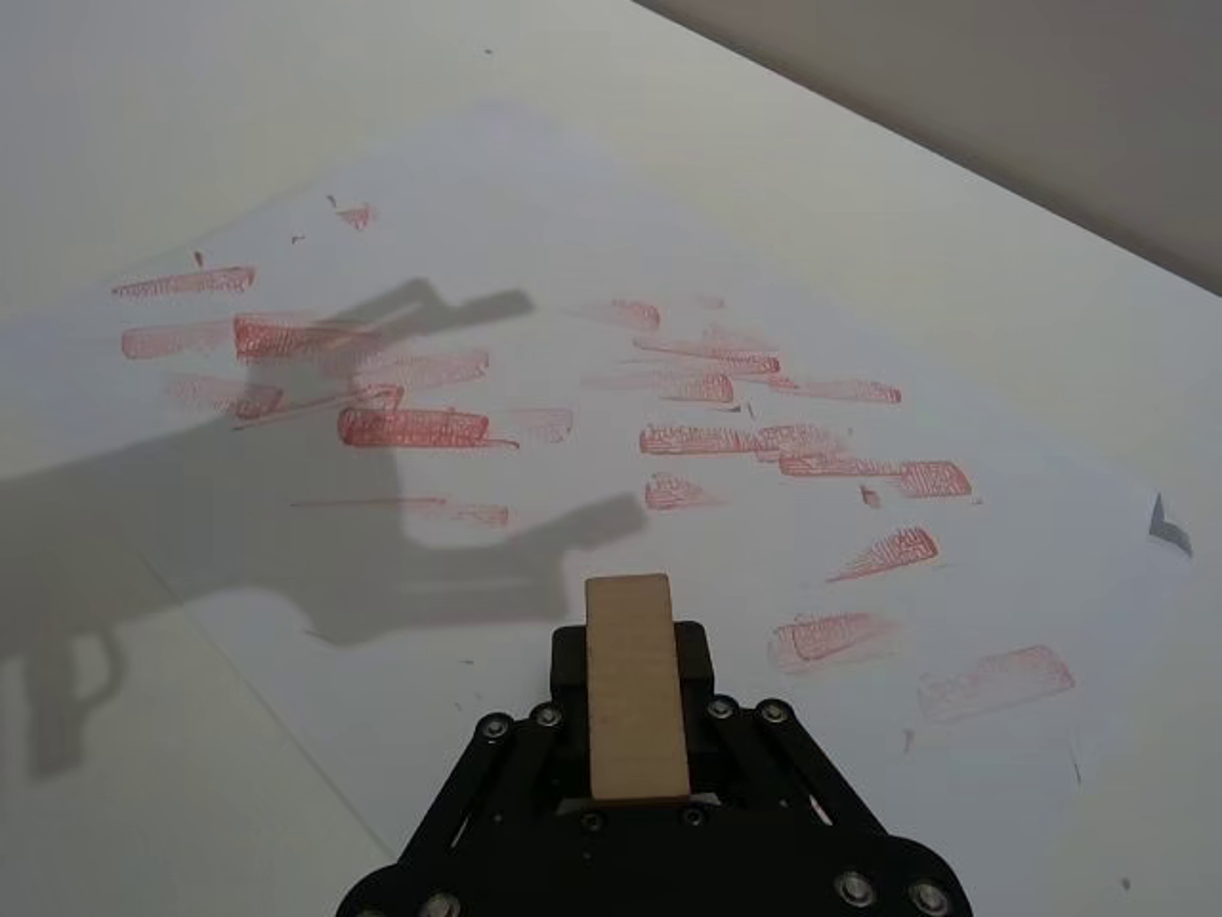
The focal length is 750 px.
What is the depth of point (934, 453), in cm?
22.3
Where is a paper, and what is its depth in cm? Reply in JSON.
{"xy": [382, 459], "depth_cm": 21.1}
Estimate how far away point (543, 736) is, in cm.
13.8
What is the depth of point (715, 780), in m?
0.139
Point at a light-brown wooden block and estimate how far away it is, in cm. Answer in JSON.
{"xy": [634, 686], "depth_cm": 13.9}
